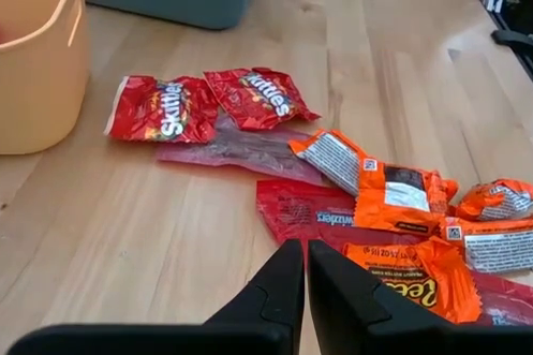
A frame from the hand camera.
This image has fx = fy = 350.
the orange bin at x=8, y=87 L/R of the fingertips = Left
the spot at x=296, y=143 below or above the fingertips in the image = Above
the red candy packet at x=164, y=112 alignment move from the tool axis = Left: 9 centimetres; up: 3 centimetres
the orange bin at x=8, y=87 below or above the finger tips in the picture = Above
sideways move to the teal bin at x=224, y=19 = Left: 6 centimetres
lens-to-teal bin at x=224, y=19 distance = 33 centimetres
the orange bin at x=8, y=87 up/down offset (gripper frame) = Up: 5 centimetres
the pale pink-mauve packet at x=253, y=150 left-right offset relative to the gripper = Left: 3 centimetres
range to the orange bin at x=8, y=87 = 17 centimetres
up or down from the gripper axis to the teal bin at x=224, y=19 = Up
